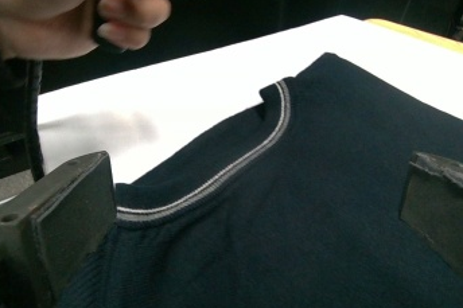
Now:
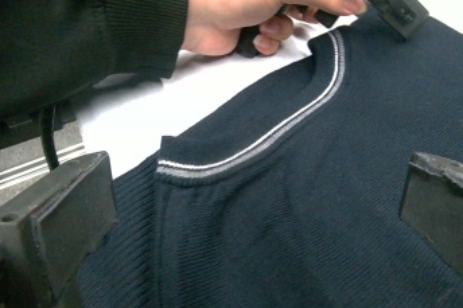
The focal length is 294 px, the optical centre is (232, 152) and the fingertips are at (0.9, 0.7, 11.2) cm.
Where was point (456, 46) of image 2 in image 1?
[386, 94]
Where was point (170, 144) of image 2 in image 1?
[122, 191]
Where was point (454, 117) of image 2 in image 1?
[380, 158]
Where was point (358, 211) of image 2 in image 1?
[289, 247]
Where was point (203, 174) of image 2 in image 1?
[151, 217]
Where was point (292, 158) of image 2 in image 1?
[235, 199]
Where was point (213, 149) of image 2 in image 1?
[162, 194]
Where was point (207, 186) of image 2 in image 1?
[154, 228]
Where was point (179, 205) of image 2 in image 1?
[126, 246]
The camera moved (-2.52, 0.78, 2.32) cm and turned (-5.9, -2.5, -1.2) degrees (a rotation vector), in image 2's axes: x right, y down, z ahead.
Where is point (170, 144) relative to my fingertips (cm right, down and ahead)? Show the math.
Same point in image 1: (122, 191)
Lens distortion: small
Corrected for the turn = (122, 191) rotated by (5.9, 2.5, 1.2) degrees = (137, 158)
Disparity in x = 137 − 170 = -33 px
Pixels from centre = 137 − 232 = -95 px
Depth = (focal length × move right − pixels from centre × move ahead) ÷ disparity = (294 × (-2.52) − (-95) × 2.32) ÷ (-33) = (-740.88 − (-220.4)) ÷ (-33) = -520.48 ÷ (-33) = 15.8 cm
Right of the camera = (x − centre x) × depth ÷ focal length = (170 − 232) × 15.8 ÷ 294 = -3.3 cm
Down from the camera = (y − centre y) × depth ÷ focal length = (144 − 152) × 15.8 ÷ 294 = -0.4 cm
From the fingertips = (right, down, depth) − fingertips = (-3.3, -0.4, 15.8) − (0.9, 0.7, 11.2) = (-4.2, -1.1, 4.6) cm
Between the fingers? no
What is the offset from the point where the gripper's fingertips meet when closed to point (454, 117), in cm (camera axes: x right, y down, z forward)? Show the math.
Same point in image 1: (380, 158)
Lens distortion: small
Corrected for the turn = (380, 158) rotated by (5.9, 2.5, 1.2) degrees = (397, 131)
Disparity in x = 397 − 454 = -57 px
Pixels from centre = 397 − 232 = 165 px
Depth = (focal length × move right − pixels from centre × move ahead) ÷ disparity = (294 × (-2.52) − 165 × 2.32) ÷ (-57) = (-740.88 − 382.8) ÷ (-57) = -1123.68 ÷ (-57) = 19.7 cm
Right of the camera ≈ 15.1 cm
Down from the camera ≈ -2.4 cm
From the fingertips = (right, down, depth) − fingertips = (15.1, -2.4, 19.7) − (0.9, 0.7, 11.2) = (14.2, -3.1, 8.5) cm
Between the fingers? no
